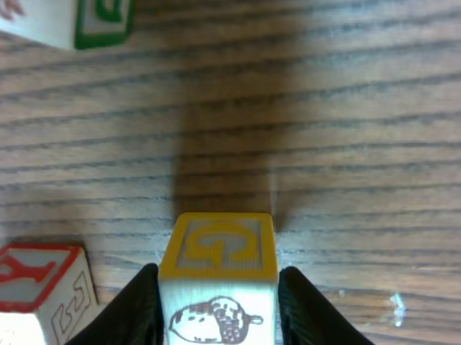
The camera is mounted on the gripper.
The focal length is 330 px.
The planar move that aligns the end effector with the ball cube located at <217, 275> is 0.3cm left and 1.4cm up.
